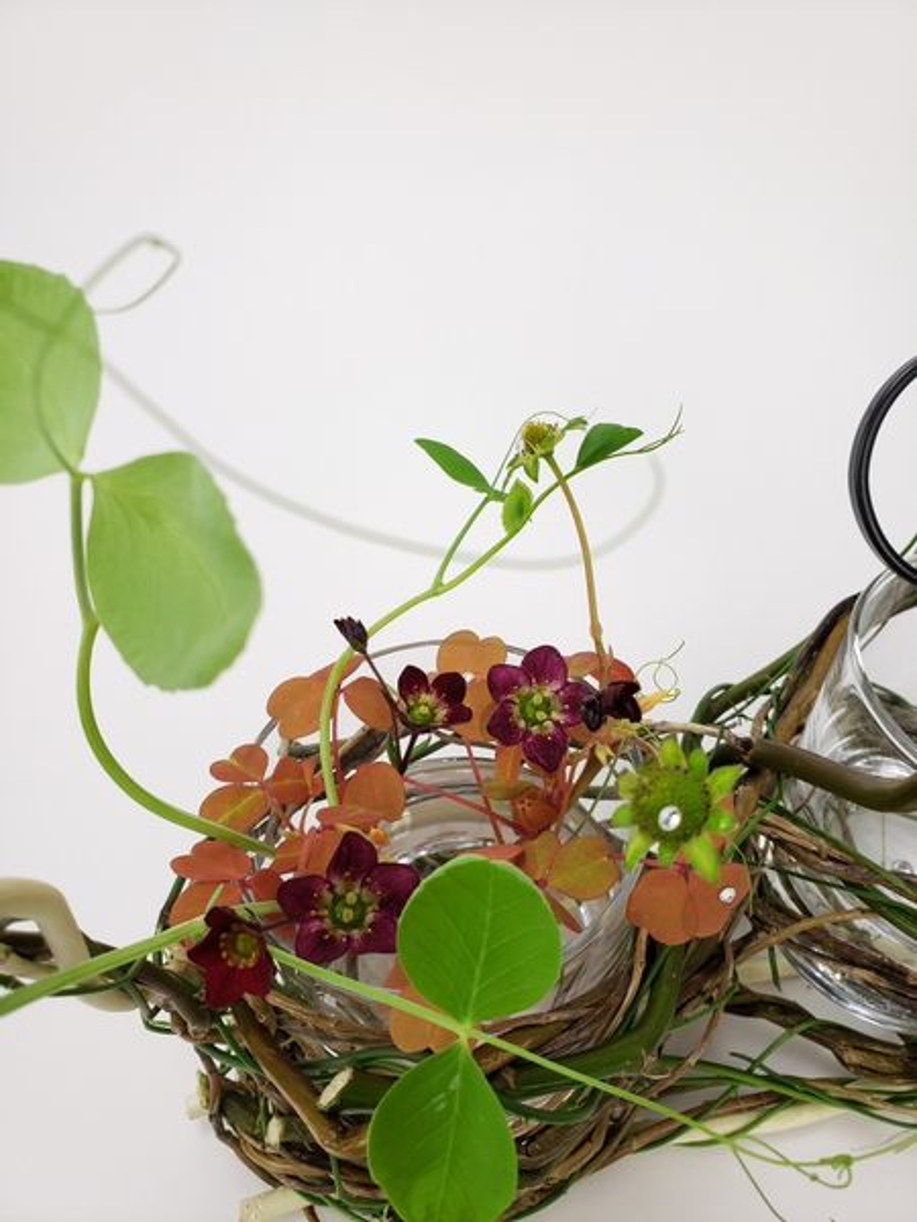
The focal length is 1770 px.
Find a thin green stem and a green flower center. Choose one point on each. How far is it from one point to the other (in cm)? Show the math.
Thin green stem: at (90, 709), depth: about 21.7 cm
Green flower center: at (671, 805), depth: about 21.9 cm
Difference in the image plane: about 7.2 cm
Depth difference = 21.9 - 21.7 = 0.2 cm
Distance = sqrt(difference in the image plane^2 + depth difference^2) = sqrt(7.2^2 + 0.2^2) = 7.2 cm
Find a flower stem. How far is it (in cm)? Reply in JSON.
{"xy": [400, 612], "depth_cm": 25.5}
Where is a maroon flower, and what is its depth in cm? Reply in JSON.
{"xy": [347, 903], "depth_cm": 25.2}
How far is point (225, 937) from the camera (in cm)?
24.7
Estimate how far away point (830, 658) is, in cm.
30.8
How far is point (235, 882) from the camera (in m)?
0.267
